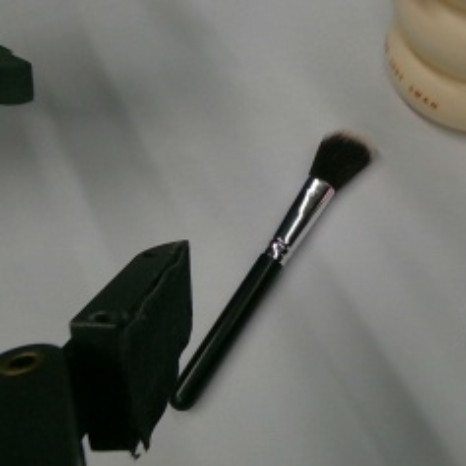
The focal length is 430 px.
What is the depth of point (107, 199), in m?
0.23
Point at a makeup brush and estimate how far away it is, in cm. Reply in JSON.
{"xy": [345, 154], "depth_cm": 21.3}
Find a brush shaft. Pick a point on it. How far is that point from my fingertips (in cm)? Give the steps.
Where the fingertips would meet: at (324, 260), depth: about 11.2 cm
Brush shaft: at (213, 349), depth: about 18.3 cm
Ahead = object depth - fingertip depth = 18.3 - 11.2 = 7.1 cm
Right of the fingertips: about -4.2 cm
Down from the fingertips: about 4.2 cm
Total distance = sqrt(ahead^2 + right^2 + down^2) = sqrt(7.1^2 + (-4.2)^2 + 4.2^2) = 9.3 cm
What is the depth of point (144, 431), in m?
0.07
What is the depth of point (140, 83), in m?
0.26
